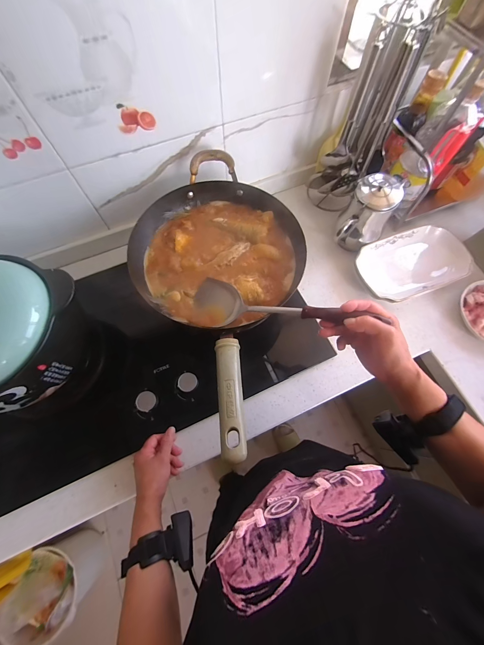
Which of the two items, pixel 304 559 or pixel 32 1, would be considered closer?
pixel 304 559

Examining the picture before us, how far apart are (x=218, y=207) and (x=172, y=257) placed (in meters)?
0.165

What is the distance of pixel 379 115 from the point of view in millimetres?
508

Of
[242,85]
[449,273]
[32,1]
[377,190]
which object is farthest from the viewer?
[449,273]

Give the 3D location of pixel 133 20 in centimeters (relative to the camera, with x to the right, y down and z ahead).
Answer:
(-15.7, -43.8, 36.8)

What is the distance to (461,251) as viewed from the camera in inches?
24.48

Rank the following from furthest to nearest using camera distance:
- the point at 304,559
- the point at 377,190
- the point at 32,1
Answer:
the point at 377,190 > the point at 32,1 > the point at 304,559

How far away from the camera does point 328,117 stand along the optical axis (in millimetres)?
634

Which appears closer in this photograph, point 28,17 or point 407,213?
point 28,17

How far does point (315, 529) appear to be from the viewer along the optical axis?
22.4 centimetres

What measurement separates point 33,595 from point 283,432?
0.980 metres

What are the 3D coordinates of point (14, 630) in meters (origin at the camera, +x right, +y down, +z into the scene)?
(-0.681, 0.921, 0.761)

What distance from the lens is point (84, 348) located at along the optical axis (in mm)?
542

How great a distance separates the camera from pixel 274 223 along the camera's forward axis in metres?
0.551

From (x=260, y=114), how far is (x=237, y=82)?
0.289 ft

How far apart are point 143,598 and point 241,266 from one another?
521 mm

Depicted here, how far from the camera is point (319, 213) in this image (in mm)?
735

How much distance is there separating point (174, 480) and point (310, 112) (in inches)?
55.01

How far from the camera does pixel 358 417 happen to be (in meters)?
1.218

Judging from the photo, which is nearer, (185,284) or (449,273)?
(185,284)

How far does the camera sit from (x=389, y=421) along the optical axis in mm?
361

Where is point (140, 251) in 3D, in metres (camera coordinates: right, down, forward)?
(-0.204, -0.143, 0.513)

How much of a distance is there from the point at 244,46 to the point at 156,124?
8.01 inches
